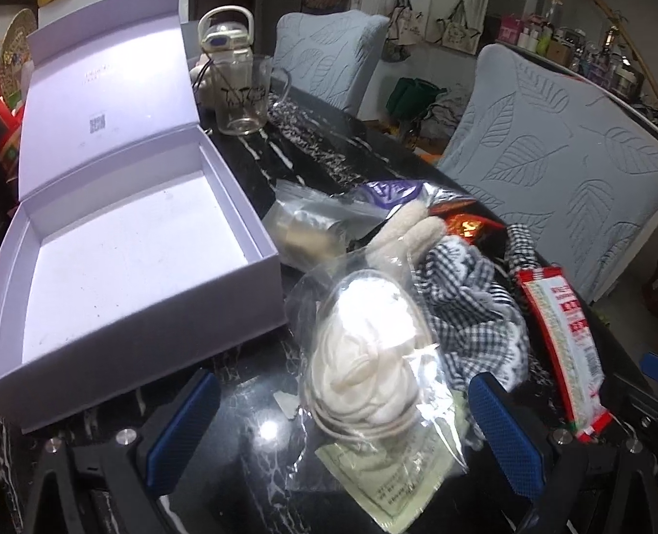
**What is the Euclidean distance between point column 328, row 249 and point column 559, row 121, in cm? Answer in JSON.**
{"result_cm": 51.6}

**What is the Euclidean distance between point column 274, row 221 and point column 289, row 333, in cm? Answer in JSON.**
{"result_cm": 7.4}

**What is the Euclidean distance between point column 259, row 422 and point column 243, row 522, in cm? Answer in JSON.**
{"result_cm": 5.7}

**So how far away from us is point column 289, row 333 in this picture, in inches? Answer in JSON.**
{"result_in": 7.1}

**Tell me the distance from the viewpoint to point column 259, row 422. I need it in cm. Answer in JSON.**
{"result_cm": 14.1}

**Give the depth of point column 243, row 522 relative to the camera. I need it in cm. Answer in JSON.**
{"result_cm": 10.2}

